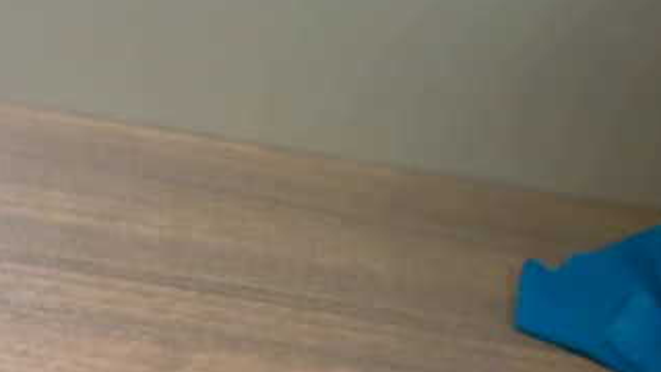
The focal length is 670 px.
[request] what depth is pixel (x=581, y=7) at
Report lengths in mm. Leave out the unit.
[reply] 555
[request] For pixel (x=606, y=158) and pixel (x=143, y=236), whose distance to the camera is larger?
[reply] pixel (x=606, y=158)
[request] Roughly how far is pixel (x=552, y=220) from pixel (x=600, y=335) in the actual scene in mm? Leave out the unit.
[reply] 174
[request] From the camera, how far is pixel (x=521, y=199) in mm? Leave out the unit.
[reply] 625
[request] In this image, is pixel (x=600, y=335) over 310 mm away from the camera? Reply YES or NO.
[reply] YES
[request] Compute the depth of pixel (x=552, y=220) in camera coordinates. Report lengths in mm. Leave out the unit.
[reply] 602
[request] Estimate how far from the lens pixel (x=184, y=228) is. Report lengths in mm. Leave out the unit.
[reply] 477
